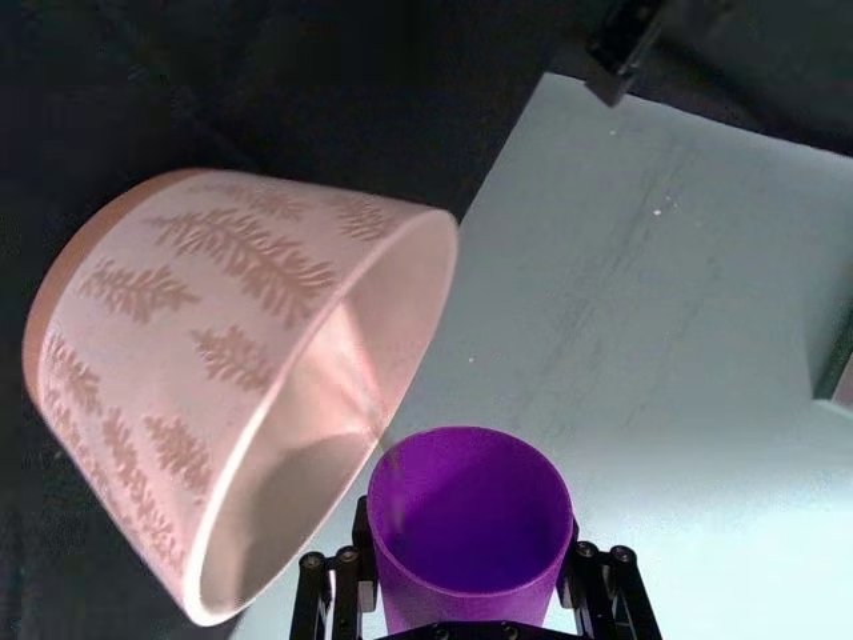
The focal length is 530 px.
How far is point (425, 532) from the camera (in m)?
0.164
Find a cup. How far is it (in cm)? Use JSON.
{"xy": [469, 507], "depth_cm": 16.4}
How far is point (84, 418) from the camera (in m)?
0.123
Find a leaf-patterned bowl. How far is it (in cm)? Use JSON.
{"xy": [232, 327], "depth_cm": 10.8}
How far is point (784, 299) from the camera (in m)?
0.722
